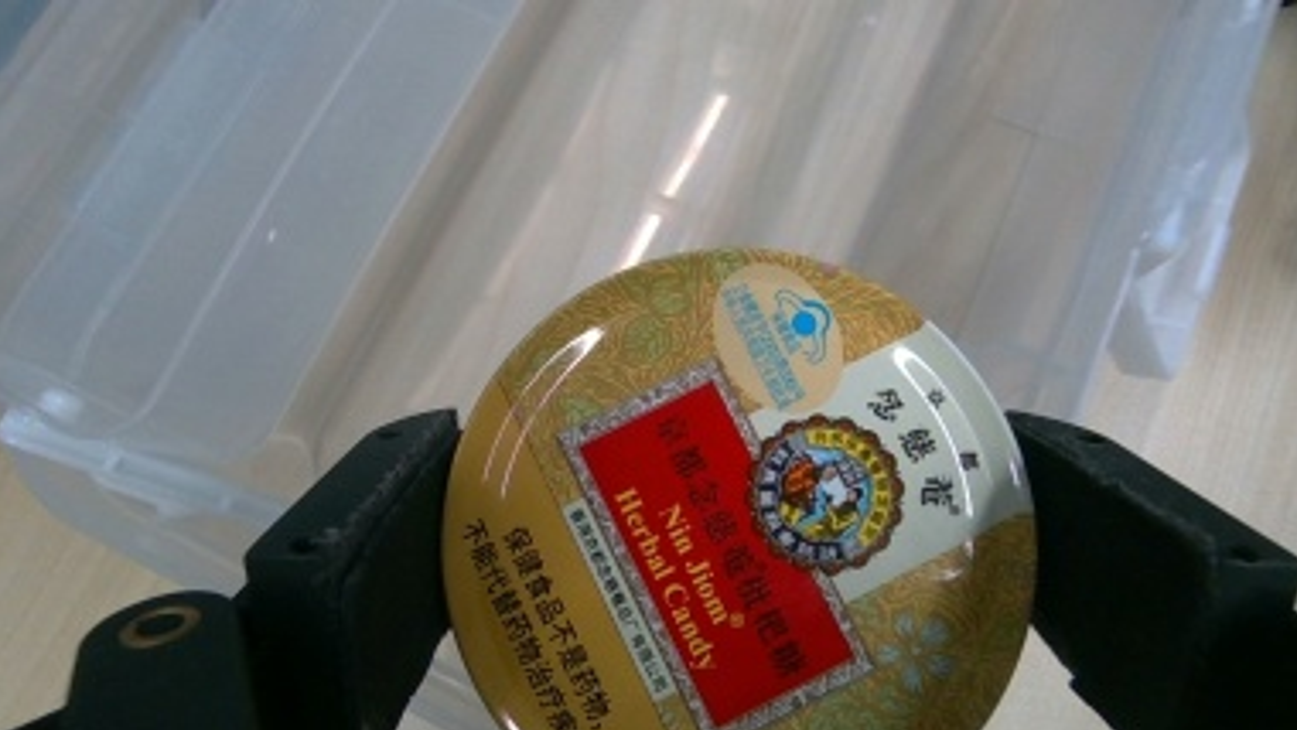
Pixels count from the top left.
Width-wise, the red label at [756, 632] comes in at 13 millimeters.
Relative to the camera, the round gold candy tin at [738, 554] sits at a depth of 81 millimeters.
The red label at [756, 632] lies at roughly 80 millimeters from the camera.
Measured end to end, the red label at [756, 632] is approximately 34 millimeters.
